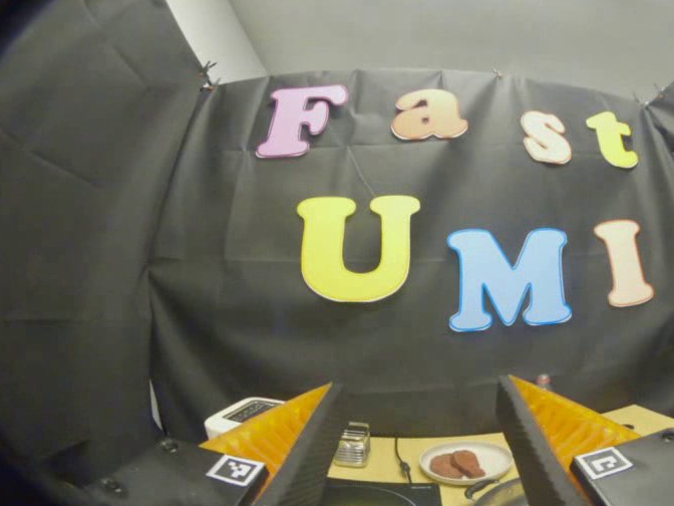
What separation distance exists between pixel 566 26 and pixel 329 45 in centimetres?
189.1

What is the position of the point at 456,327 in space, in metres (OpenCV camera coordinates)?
(0.308, 0.228, 0.779)

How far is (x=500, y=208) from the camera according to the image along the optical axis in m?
0.833

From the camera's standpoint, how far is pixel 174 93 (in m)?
1.061

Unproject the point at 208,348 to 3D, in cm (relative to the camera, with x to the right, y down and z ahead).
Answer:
(-41.2, 32.8, 89.7)

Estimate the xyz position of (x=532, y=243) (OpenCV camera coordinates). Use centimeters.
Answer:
(54.5, -2.9, 78.0)

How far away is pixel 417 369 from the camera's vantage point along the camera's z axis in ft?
2.548

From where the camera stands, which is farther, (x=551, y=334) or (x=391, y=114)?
(x=391, y=114)

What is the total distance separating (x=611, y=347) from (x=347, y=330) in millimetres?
771

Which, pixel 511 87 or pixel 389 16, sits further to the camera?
pixel 389 16

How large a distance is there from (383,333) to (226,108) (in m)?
1.105

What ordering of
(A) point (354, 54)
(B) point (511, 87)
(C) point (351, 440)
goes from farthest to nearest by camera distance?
1. (A) point (354, 54)
2. (B) point (511, 87)
3. (C) point (351, 440)

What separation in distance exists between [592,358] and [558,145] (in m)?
0.802

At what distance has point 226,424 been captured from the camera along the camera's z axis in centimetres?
53.8

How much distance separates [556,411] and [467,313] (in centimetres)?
75.2

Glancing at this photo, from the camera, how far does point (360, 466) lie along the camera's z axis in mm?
593

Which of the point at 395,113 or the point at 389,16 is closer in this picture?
the point at 395,113

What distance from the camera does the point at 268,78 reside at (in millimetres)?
1129

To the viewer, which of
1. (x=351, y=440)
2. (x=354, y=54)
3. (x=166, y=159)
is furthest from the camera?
(x=354, y=54)

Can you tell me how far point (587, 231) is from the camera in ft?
2.460

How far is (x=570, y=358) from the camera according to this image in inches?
26.27

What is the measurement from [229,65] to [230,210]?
1.707 m

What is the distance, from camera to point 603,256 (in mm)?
711
